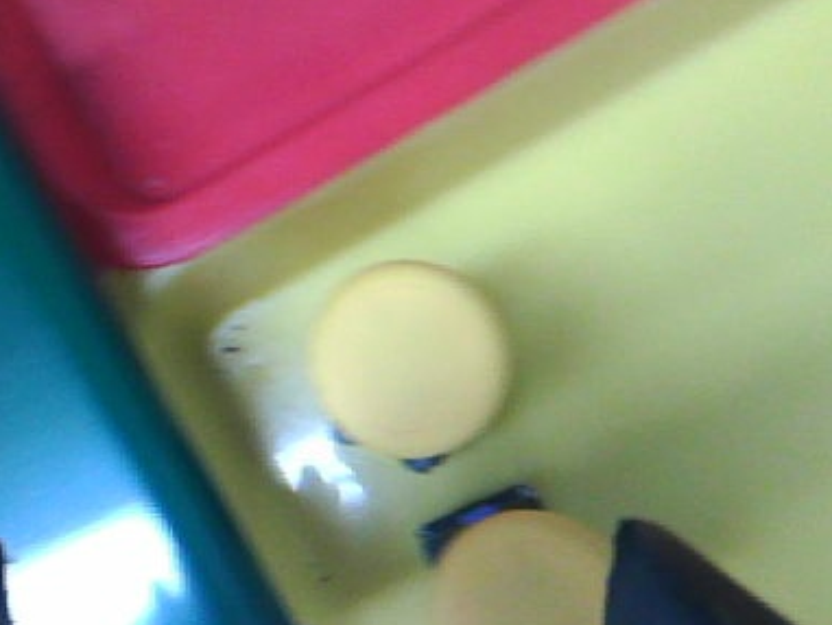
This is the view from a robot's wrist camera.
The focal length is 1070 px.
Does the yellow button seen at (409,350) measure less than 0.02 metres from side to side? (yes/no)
No.
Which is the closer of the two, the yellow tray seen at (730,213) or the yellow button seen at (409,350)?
yellow button
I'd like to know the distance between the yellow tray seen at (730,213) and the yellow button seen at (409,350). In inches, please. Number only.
4.8
